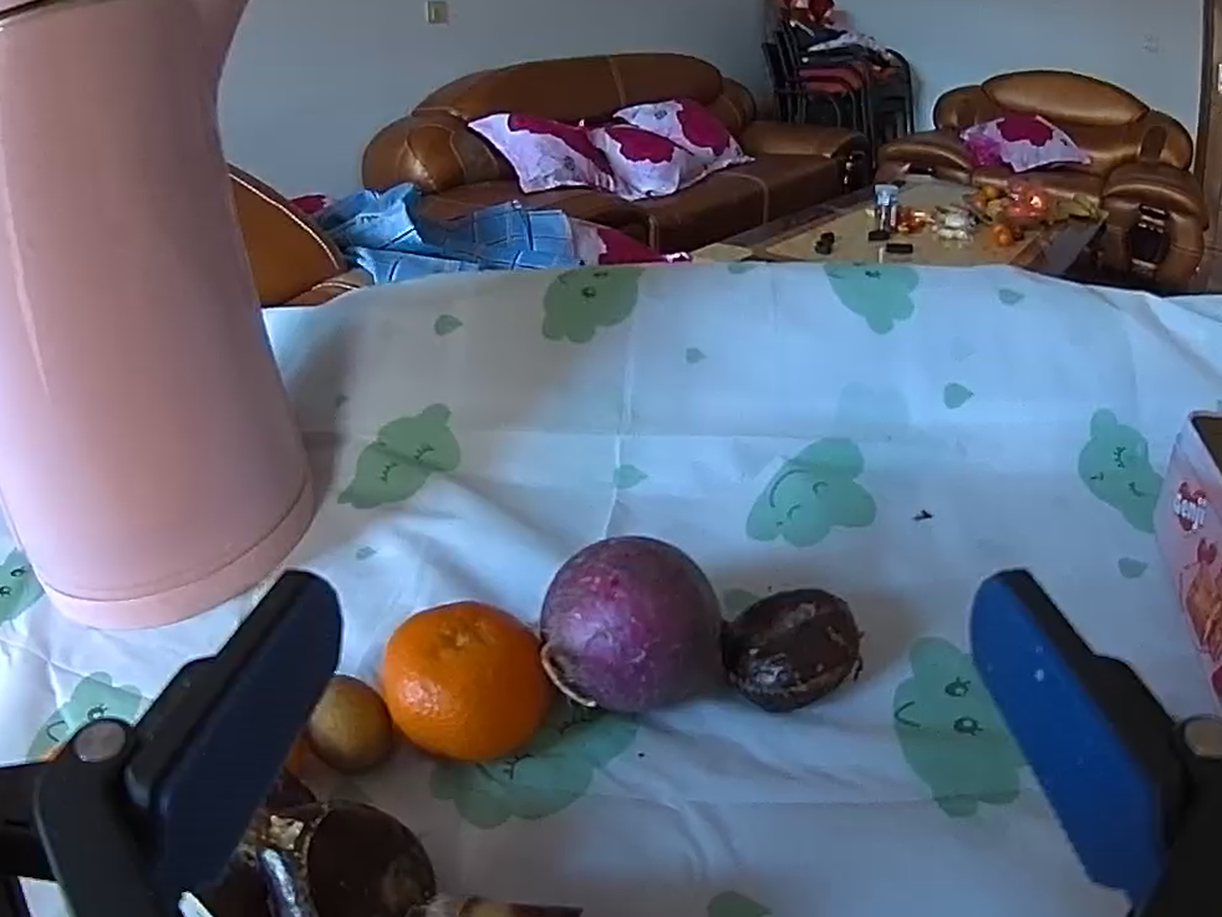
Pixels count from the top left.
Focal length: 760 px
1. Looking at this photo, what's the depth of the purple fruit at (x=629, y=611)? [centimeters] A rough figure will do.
That's 19 centimeters.
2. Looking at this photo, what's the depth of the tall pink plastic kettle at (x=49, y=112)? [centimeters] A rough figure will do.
That's 17 centimeters.
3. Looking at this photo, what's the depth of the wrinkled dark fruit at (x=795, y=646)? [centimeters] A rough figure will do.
That's 20 centimeters.
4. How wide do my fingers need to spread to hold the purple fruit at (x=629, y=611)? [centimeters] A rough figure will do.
My estimate is 5 centimeters.
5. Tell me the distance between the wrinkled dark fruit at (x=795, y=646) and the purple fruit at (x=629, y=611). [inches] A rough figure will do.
About 2 inches, straight-line.
